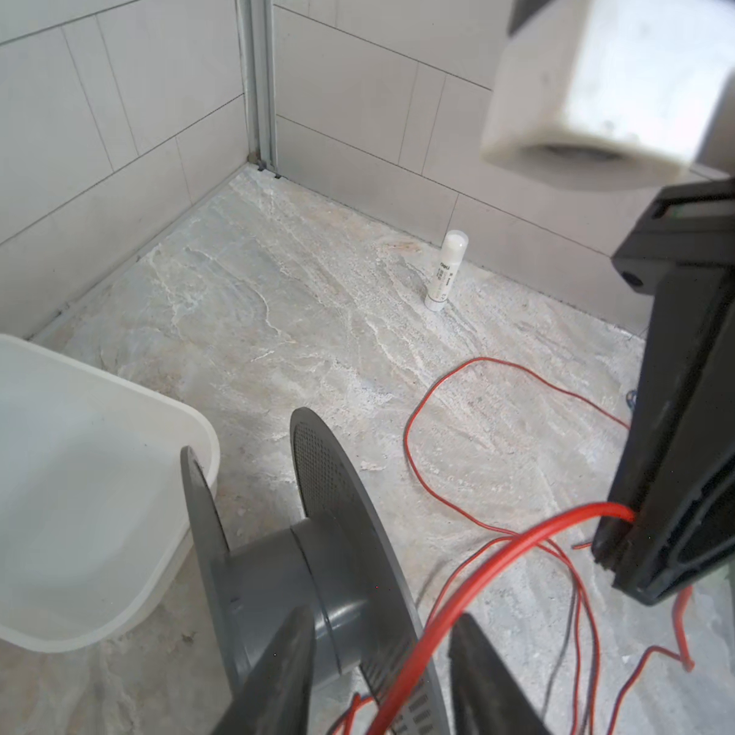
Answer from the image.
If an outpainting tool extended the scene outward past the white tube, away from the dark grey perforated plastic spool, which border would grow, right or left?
right
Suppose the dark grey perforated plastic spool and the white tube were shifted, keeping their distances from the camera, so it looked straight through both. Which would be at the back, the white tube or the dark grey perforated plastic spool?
the white tube
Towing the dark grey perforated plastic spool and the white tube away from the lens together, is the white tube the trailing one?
no
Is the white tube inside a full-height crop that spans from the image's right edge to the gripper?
yes
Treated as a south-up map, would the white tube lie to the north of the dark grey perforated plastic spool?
no
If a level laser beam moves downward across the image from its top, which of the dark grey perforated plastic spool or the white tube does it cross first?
the white tube
